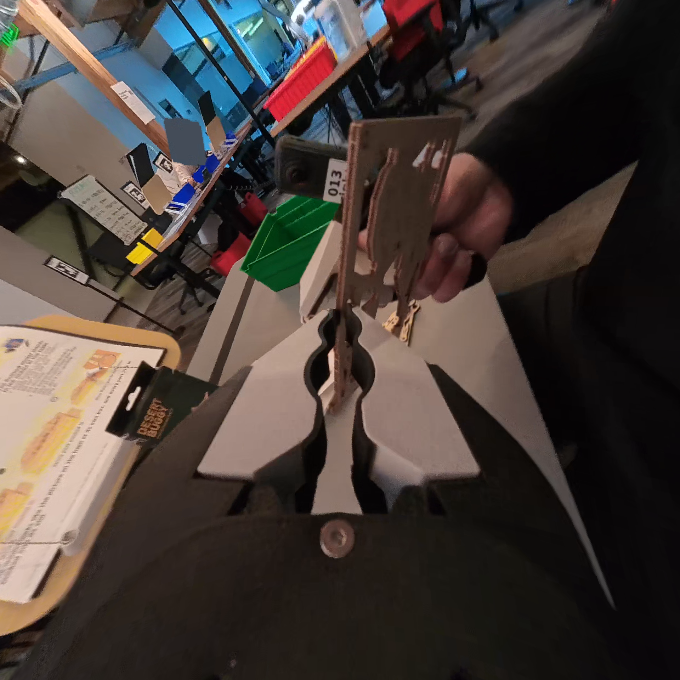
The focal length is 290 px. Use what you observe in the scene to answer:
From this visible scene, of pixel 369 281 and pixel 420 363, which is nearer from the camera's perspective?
pixel 420 363

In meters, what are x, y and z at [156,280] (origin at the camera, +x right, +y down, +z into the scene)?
(-1.999, -0.647, 3.112)

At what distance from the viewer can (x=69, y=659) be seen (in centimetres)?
3.8

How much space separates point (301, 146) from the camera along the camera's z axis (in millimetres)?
239

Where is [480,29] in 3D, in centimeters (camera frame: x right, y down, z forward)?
(134.9, -297.9, 273.4)

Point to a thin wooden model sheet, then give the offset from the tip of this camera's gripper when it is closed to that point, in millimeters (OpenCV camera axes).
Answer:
(401, 206), offset (28, -46, -20)

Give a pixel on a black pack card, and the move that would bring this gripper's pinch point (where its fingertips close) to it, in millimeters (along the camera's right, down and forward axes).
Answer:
(154,412), offset (-230, 105, 201)

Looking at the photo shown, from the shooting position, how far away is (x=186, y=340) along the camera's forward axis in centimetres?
297.1

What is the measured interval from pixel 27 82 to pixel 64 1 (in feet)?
4.75

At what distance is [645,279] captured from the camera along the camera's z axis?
181 mm

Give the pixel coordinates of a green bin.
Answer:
[287, 243]

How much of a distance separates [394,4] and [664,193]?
232.1 centimetres

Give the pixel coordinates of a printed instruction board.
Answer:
[55,441]

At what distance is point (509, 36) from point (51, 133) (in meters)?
6.96

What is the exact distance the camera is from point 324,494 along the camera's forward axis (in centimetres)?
34.6

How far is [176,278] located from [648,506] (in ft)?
18.44

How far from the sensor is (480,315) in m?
0.35

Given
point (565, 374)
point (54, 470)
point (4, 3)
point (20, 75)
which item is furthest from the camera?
point (20, 75)

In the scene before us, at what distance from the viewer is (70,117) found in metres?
4.67

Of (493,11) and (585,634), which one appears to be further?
(493,11)

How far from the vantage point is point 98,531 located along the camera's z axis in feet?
1.02
